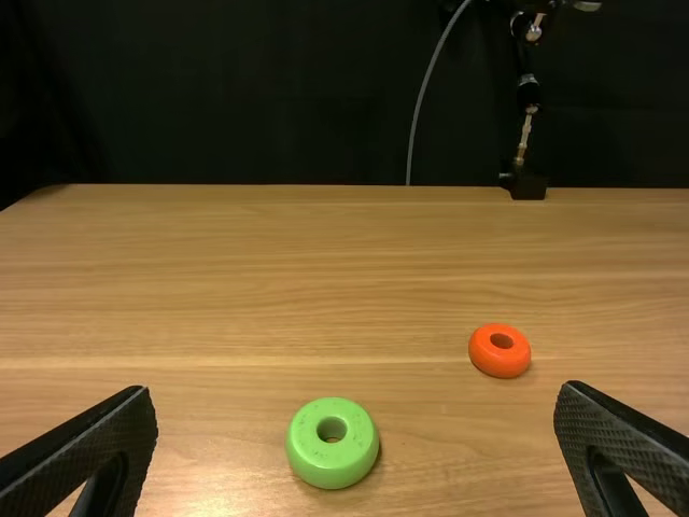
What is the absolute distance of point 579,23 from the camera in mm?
612

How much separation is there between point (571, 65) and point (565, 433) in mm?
718

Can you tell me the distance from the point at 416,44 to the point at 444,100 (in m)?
0.09

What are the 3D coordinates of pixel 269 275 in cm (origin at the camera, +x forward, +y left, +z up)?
(40.6, 7.5, -1.8)

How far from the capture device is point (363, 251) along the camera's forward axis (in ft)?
1.47

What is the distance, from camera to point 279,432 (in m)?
0.26

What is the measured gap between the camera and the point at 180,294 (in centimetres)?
37.5

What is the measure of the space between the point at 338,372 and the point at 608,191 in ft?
1.76

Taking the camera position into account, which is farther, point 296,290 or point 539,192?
point 539,192

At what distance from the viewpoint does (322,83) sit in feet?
2.08

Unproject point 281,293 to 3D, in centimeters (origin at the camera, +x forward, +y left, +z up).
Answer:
(38.0, 6.0, -3.3)

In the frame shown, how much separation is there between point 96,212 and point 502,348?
48.9cm

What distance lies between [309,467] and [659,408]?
0.771ft

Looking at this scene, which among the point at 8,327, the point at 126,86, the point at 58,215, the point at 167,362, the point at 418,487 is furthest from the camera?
the point at 126,86

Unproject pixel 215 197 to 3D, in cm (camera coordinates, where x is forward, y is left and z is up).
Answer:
(56.2, 17.7, 7.8)

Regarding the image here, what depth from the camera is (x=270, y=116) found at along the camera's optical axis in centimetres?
65.3

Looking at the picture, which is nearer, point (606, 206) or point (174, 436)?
point (174, 436)

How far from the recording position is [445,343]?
32.8cm

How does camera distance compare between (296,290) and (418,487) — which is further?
(296,290)

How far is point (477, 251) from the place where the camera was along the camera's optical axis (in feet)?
1.49

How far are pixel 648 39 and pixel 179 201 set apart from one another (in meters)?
0.72

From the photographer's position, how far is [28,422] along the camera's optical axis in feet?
0.84

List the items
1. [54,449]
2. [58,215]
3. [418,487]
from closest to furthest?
[54,449]
[418,487]
[58,215]
